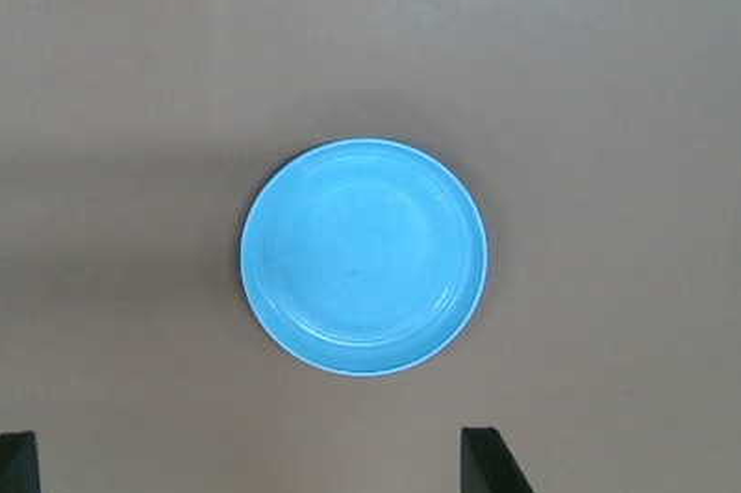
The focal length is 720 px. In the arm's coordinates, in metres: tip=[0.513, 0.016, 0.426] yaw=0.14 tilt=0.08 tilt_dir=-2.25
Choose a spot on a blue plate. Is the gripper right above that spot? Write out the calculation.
Blue plate: at (364, 256)
Spot straight below the gripper: (308, 166)
Error right in the image ≈ 0.045 m
Error up in the image ≈ -0.077 m
Image right, in the arm's axes = (cos(yaw), sin(yaw)) = (cos(0.14), sin(0.14)) = (0.990, 0.140)
Image up, in the arm's axes = (-sin(yaw), cos(yaw)) = (-0.140, 0.990)
Move = error right × image right + error up × image up = 0.045 × (0.990, 0.140) + (-0.077) × (-0.140, 0.990) = (0.055, -0.070) m
Goal = tip + move = (0.513, 0.016) + (0.055, -0.070) = (0.568, -0.054) m
Distance to move = √(0.055² + (-0.070)²) = 0.089 m
Lined up (within 0.02 m)? 0.089 ≥ 0.02, so no
